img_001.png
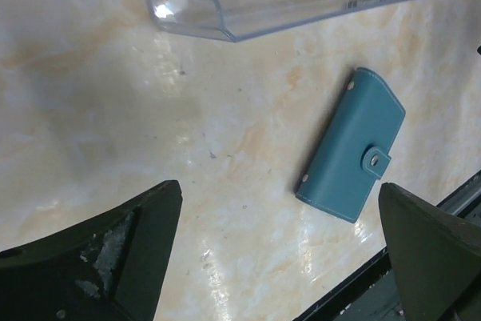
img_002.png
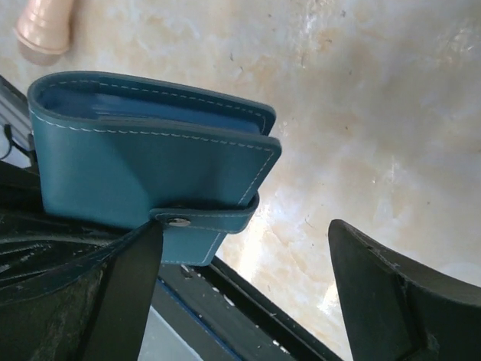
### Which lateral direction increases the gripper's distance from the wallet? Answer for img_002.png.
right

